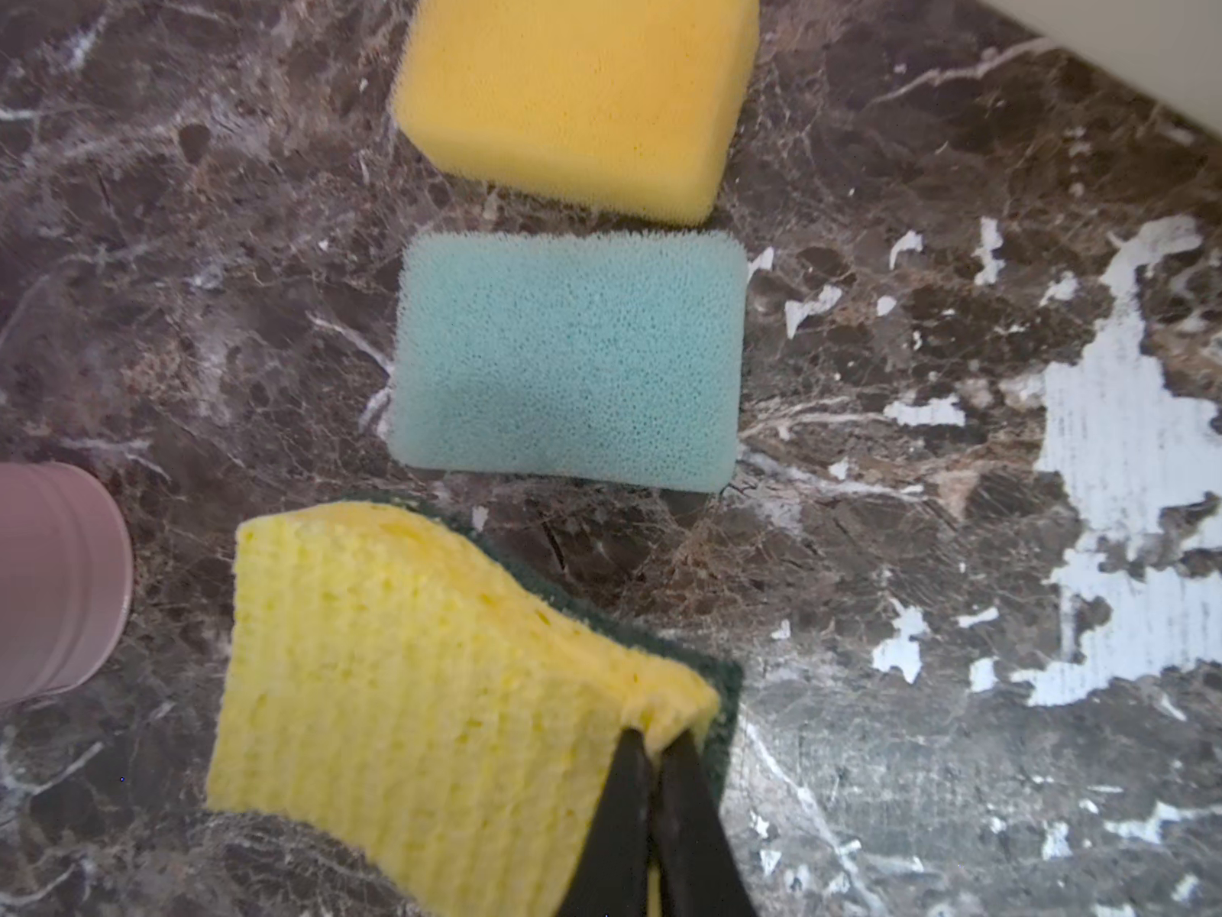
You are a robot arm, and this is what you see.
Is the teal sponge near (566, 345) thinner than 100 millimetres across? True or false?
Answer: true
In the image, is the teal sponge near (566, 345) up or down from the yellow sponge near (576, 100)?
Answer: down
